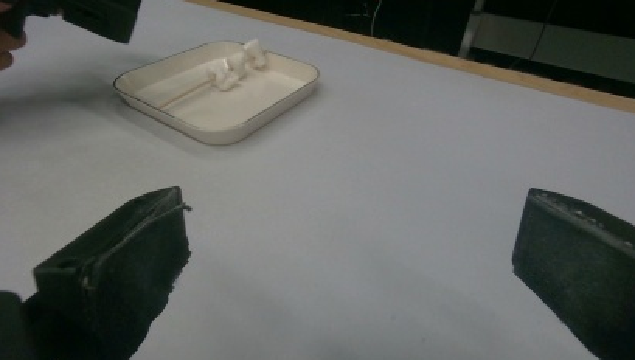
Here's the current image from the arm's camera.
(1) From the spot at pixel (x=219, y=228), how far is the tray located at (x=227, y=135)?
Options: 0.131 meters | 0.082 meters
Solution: 0.082 meters
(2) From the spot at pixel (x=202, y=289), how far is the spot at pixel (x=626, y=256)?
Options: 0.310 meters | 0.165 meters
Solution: 0.165 meters
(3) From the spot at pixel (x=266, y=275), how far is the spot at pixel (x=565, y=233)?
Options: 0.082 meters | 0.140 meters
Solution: 0.140 meters
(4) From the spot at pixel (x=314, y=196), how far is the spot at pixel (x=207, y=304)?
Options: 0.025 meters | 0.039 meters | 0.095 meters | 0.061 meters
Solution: 0.095 meters
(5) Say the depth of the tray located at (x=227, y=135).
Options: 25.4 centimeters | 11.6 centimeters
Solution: 25.4 centimeters
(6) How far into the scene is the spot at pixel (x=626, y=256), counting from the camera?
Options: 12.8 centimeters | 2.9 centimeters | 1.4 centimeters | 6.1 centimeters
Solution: 6.1 centimeters
